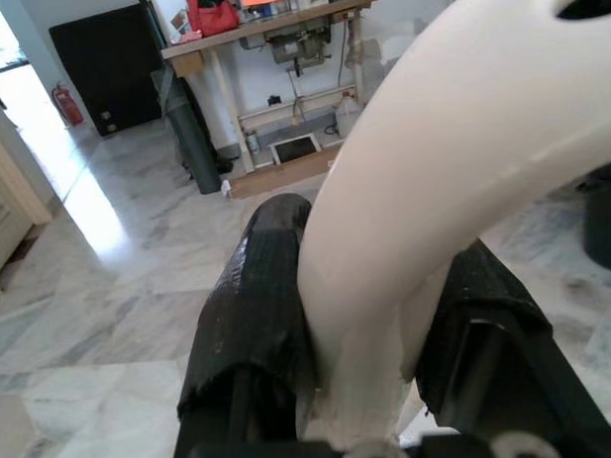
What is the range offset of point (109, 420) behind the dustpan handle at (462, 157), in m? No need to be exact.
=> 0.96
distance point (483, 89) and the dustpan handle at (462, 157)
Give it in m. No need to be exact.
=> 0.01
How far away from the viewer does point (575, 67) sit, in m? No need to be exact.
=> 0.05
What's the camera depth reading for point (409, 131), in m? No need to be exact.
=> 0.07
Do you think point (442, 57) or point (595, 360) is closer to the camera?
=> point (442, 57)
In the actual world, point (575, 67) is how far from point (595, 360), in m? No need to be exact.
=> 1.08
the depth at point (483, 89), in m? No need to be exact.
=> 0.06
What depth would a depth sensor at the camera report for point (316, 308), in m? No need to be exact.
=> 0.06
